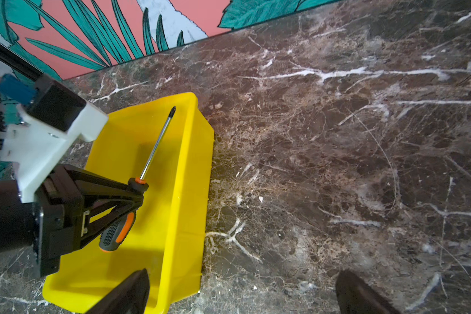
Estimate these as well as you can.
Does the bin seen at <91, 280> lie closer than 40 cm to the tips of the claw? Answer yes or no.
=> yes
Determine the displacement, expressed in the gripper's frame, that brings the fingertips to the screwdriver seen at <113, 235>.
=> Go 5.9 in left, 3.0 in down and 4.3 in forward.
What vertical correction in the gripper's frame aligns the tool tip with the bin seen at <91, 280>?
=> In the gripper's frame, the vertical correction needed to align with the bin seen at <91, 280> is 5.7 in down.
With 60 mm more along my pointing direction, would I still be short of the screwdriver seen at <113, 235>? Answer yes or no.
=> yes
